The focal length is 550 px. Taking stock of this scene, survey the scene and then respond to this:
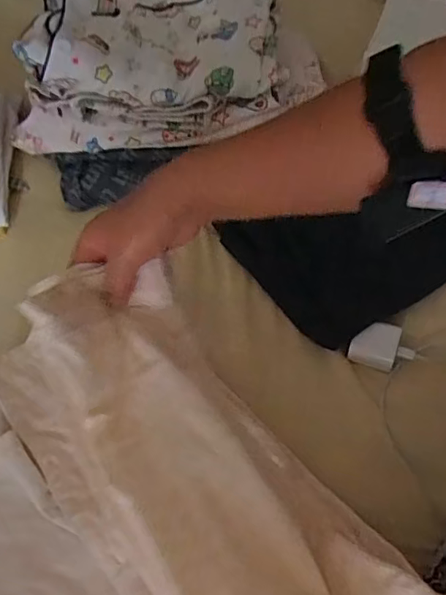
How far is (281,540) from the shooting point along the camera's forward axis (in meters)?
0.350

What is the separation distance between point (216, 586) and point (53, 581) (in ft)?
0.529

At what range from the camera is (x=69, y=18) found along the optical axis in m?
0.610

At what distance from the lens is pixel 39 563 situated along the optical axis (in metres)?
0.424

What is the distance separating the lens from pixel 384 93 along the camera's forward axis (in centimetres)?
31.8

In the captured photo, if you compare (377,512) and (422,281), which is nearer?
(377,512)

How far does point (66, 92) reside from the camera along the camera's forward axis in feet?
1.928

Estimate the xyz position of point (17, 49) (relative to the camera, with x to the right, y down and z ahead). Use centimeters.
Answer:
(-21.4, -25.9, 58.5)

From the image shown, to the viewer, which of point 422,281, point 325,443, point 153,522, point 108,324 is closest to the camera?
point 153,522

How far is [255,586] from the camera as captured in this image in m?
0.325

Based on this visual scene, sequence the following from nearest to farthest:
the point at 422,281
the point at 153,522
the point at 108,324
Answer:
the point at 153,522 < the point at 108,324 < the point at 422,281

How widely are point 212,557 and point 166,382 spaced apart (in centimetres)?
12.7

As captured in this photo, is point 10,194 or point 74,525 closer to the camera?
point 74,525

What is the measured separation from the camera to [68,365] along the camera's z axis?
39.7 centimetres

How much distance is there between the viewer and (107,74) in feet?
1.845

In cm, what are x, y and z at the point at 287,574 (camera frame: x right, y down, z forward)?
(4.0, 16.9, 33.6)

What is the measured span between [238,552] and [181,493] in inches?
2.06

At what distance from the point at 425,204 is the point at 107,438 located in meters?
0.260

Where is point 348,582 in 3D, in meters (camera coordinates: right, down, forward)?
(0.079, 0.178, 0.343)

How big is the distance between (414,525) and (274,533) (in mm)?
155

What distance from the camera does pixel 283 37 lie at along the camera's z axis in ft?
2.161

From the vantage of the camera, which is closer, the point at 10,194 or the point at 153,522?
the point at 153,522

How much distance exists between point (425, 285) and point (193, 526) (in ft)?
1.170
